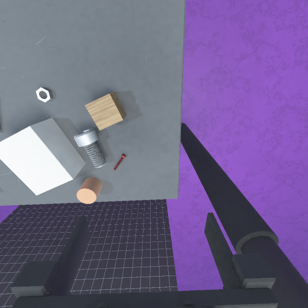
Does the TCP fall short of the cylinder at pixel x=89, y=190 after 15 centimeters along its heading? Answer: No
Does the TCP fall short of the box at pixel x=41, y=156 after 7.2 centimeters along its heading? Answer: Yes
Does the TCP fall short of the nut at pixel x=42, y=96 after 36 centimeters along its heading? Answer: No
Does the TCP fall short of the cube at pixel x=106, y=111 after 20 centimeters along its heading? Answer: No
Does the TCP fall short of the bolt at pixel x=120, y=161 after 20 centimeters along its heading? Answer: No
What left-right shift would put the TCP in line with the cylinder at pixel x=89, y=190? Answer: Maybe 0.093 meters to the left.
